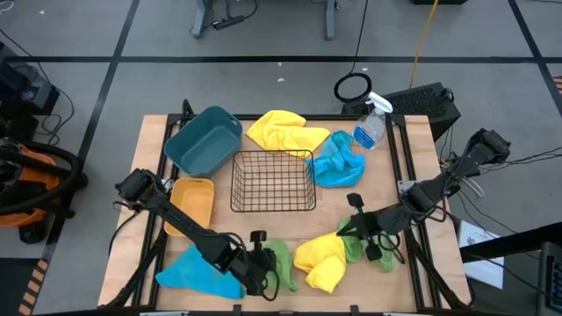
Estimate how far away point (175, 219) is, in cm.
65.1
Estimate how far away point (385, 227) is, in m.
0.718
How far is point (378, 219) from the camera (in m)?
0.731
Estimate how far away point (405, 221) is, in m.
0.636
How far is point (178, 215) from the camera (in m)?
0.654
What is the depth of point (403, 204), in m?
0.689
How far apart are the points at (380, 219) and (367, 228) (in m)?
0.063
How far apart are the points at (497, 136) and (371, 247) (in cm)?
43.5
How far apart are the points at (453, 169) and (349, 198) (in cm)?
26.5
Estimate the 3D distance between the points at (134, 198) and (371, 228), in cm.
57.9
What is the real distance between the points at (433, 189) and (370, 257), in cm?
23.4
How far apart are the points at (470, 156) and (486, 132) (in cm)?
11.8
